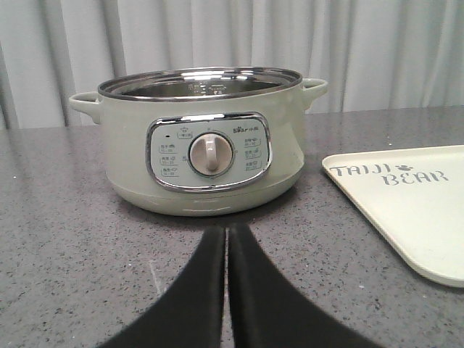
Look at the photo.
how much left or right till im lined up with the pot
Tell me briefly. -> Probably 0.016 metres left.
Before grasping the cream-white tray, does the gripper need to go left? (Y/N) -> N
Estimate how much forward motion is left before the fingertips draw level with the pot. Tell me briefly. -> Estimated 0.201 metres.
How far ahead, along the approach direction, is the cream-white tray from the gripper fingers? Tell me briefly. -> 0.262 metres or so.
